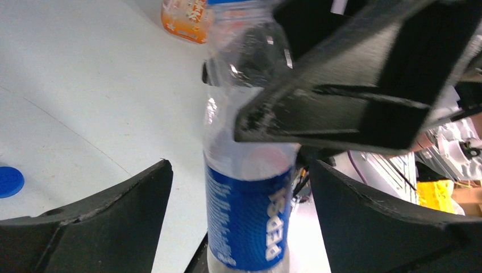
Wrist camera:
Which of the two gets the smaller horizontal pixel coordinate, the orange bottle at pixel (186,18) or the small blue bottle cap at pixel (12,180)?
Answer:
The small blue bottle cap
Could the gripper sweep through the whole left half of the photo and hit the small blue bottle cap at pixel (12,180)?
Answer:
Yes
A gripper starting at the camera moves straight at a fixed speed. Which of the orange bottle at pixel (186,18) or the small blue bottle cap at pixel (12,180) takes less time to reach?
Answer:
The small blue bottle cap
With y measured upward from the image's bottom edge, is the y of the small blue bottle cap at pixel (12,180) less than the y of the orange bottle at pixel (186,18)?
Answer:
Yes
If you index the photo as a matrix with rows counted from the top, does the orange bottle at pixel (186,18) sit in an earlier row than the small blue bottle cap at pixel (12,180)?
Answer:
Yes
